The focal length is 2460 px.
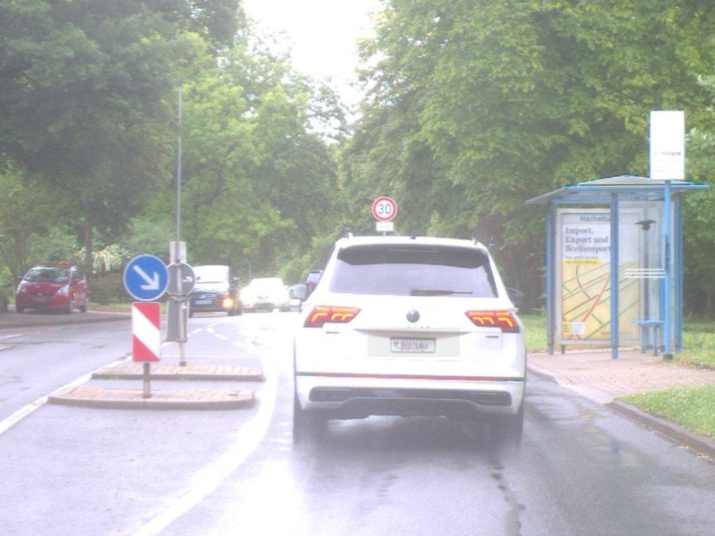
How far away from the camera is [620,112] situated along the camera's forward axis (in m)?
47.9

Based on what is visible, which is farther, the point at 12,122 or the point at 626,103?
the point at 12,122

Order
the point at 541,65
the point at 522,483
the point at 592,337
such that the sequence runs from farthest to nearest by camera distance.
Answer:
the point at 541,65 > the point at 592,337 > the point at 522,483

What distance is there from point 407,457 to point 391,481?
0.23 metres

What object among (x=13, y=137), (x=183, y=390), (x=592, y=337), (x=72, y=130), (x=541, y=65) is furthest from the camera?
(x=13, y=137)

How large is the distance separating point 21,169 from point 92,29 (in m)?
10.1

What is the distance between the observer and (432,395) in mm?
17907

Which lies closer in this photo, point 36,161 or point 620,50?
point 620,50

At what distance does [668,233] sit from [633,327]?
3.03 meters

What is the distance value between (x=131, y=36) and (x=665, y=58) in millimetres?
23224

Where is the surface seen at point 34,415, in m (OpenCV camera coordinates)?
(-2.86, 1.30, 21.90)

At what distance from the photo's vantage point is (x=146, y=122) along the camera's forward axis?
67331mm

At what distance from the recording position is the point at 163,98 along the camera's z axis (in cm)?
6749

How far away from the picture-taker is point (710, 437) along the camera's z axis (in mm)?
19575

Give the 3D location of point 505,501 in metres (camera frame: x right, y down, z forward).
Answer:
(0.93, 1.45, 15.29)

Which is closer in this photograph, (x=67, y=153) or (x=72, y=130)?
(x=72, y=130)

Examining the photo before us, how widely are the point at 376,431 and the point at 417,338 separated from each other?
0.75 meters

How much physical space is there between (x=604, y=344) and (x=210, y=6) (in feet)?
113

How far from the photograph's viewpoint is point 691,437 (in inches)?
808

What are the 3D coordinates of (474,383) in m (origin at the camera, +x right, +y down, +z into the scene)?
(0.86, 0.84, 18.01)

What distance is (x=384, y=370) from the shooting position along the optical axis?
59.3 feet

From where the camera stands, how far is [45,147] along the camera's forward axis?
247 ft

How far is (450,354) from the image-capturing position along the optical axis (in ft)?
59.3
